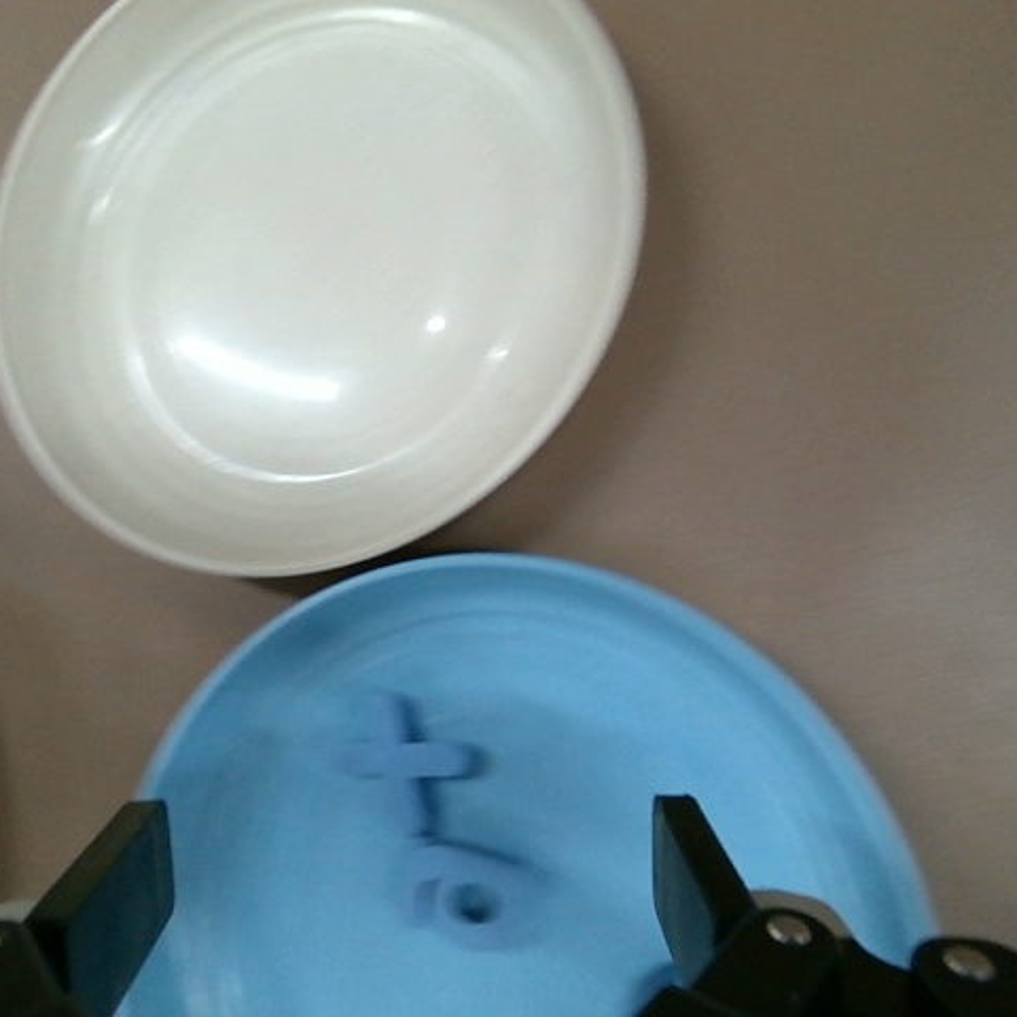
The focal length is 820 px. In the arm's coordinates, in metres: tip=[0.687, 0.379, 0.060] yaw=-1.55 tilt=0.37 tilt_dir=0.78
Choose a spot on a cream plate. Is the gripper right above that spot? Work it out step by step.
Cream plate: pixel (316, 274)
Going straight down, the gripper lands at: (481, 765)
Gap right in the picture: about -0.049 m
Gap up in the picture: about 0.147 m
Picture right, in the arm's axes = (cos(yaw), sin(yaw)) = (cos(-1.55), sin(-1.55)) = (0.021, -1.000)
Picture up, in the arm's axes = (-sin(yaw), cos(yaw)) = (1.000, 0.021)
Move = gap right * picture right + gap up * picture up = -0.049 * (0.021, -1.000) + 0.147 * (1.000, 0.021) = (0.146, 0.052) m
Goal = tip + move = (0.687, 0.379) + (0.146, 0.052) = (0.833, 0.431) m
Length of the move = sqrt(0.146^2 + 0.052^2) = 0.155 m
Lined up (within 0.02 m)? 0.155 >= 0.02, so no
